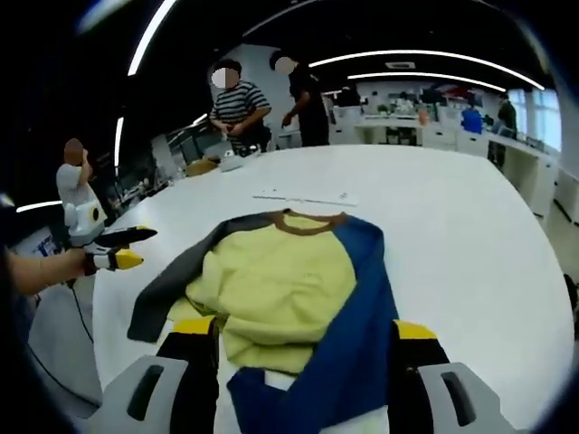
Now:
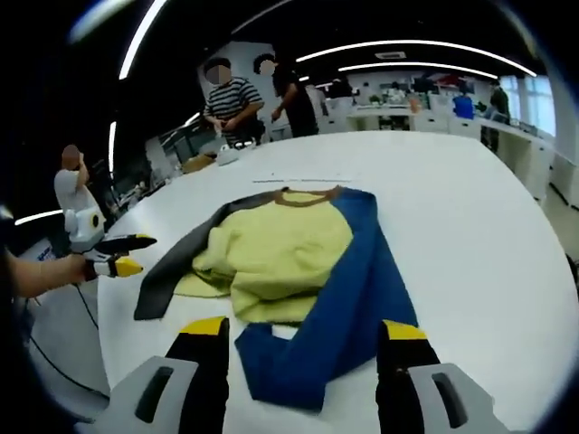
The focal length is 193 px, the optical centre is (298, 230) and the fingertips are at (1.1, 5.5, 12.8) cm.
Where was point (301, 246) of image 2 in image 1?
[299, 287]
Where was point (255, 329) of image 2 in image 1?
[248, 375]
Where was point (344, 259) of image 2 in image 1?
[344, 306]
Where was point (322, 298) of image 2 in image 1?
[321, 347]
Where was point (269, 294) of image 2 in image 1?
[263, 341]
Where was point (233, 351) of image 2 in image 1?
[226, 391]
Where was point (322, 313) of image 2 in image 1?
[321, 362]
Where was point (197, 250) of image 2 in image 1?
[192, 276]
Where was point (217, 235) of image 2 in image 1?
[212, 261]
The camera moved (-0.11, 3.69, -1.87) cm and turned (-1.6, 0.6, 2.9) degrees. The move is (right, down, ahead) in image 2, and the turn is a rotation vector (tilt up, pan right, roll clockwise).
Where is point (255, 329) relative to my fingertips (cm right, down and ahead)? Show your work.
Same point in image 1: (248, 375)
Lens distortion: too large to triangulate
Depth ≈ 15.3 cm
Right of the camera ≈ -3.9 cm
Down from the camera ≈ 8.9 cm
Offset = (right, down, depth) - fingertips = (-3.9, 8.9, 15.3) - (1.1, 5.5, 12.8) = (-5.0, 3.4, 2.5) cm
Would the fingertips close on that exact spot? no
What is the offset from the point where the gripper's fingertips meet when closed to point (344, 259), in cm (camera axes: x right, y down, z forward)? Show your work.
Same point in image 1: (344, 306)
Lens distortion: too large to triangulate
Depth ≈ 18.0 cm
Right of the camera = (x - centre x) × depth / focal length = (344 - 298) × 18.0 / 193 = 4.3 cm
Down from the camera = (y - centre y) × depth / focal length = (259 - 230) × 18.0 / 193 = 2.7 cm
Offset = (right, down, depth) - fingertips = (4.3, 2.7, 18.0) - (1.1, 5.5, 12.8) = (3.2, -2.8, 5.2) cm
Would the fingertips close on that exact spot? no
